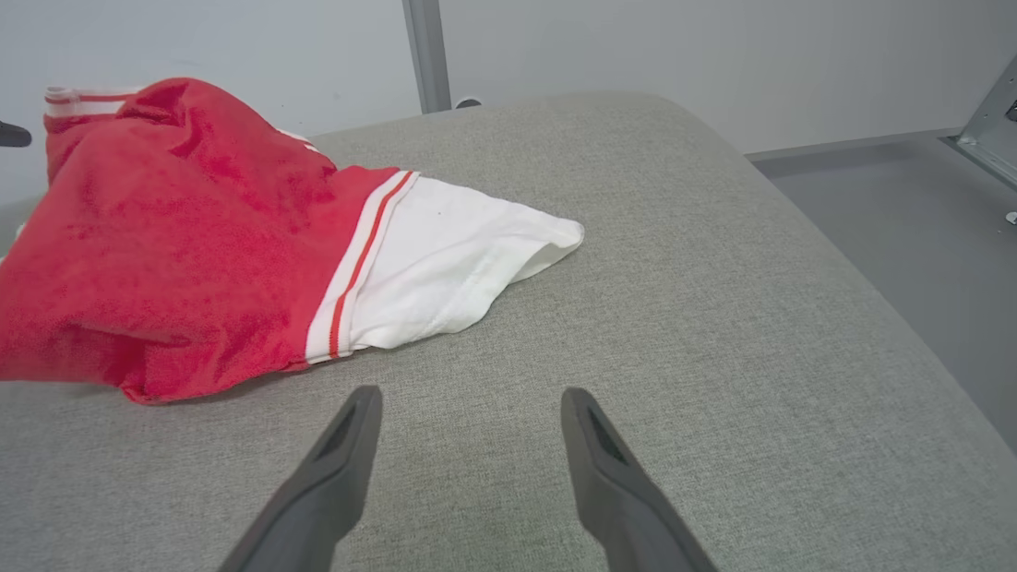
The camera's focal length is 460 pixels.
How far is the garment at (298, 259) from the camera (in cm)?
20.8
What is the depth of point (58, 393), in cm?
22.2
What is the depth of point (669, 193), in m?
0.29
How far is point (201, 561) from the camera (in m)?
0.17
